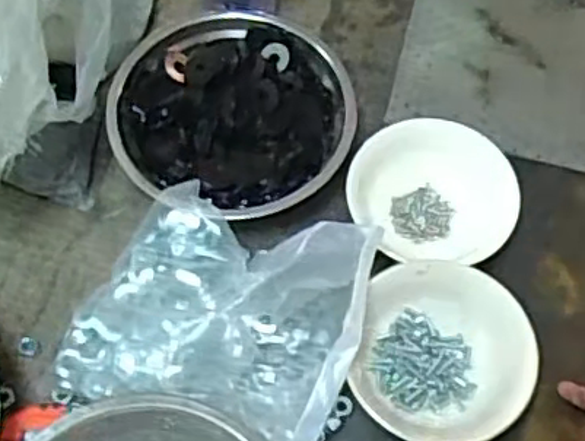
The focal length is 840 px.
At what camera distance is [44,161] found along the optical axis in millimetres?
755

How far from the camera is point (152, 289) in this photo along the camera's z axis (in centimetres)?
66.8

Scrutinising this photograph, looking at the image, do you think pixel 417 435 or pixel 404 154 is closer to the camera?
pixel 417 435

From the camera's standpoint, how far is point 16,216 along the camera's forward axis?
2.496 feet

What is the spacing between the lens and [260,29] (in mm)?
782

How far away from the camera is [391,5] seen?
87.7 centimetres

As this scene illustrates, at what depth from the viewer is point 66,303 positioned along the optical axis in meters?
0.720

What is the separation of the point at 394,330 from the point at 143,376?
0.203 m

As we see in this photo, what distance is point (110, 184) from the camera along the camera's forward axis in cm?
78.0

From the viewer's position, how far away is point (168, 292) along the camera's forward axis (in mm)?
666

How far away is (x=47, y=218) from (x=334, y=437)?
1.060ft

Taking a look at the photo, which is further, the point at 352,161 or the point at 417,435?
the point at 352,161

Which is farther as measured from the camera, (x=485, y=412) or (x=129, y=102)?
(x=129, y=102)

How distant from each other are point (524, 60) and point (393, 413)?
1.300 feet

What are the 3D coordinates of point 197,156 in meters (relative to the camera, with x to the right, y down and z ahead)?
(-0.083, -0.055, 0.741)

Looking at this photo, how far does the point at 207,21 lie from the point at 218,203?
187mm

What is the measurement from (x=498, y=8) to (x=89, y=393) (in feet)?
1.814

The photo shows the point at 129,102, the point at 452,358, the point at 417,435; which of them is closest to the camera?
the point at 417,435

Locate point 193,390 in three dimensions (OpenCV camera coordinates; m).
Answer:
(-0.071, 0.123, 0.604)

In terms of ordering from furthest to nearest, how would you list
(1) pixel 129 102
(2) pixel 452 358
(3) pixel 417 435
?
(1) pixel 129 102 > (2) pixel 452 358 > (3) pixel 417 435

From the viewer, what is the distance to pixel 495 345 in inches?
25.84

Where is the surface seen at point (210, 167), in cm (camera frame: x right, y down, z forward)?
(-7.1, -4.6, 74.1)

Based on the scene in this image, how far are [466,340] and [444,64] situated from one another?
0.292 meters
